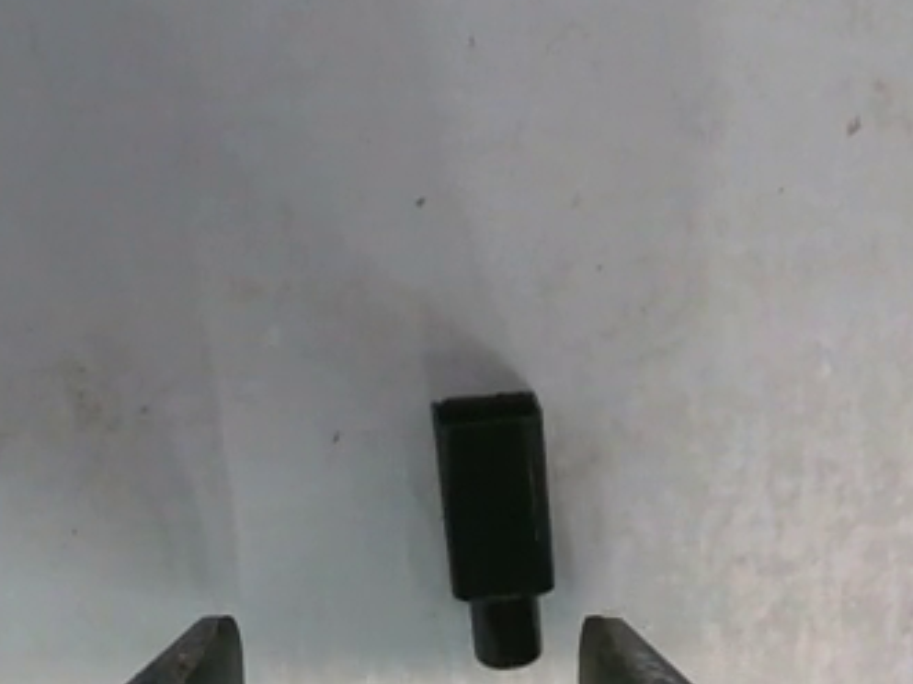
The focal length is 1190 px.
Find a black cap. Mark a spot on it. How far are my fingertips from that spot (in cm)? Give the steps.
Where the fingertips would meet: pixel (410, 641), depth ≈ 14.9 cm
Black cap: pixel (492, 426), depth ≈ 14.1 cm
Forward = object depth - fingertip depth = 14.1 - 14.9 = -0.8 cm
Right of the fingertips ≈ 1.0 cm
Down from the fingertips ≈ -2.6 cm
Total distance = sqrt(forward^2 + right^2 + down^2) = sqrt((-0.8)^2 + 1.0^2 + (-2.6)^2) = 2.9 cm
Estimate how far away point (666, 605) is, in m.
0.159
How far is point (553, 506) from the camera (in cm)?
15.4
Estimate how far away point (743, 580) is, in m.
0.159
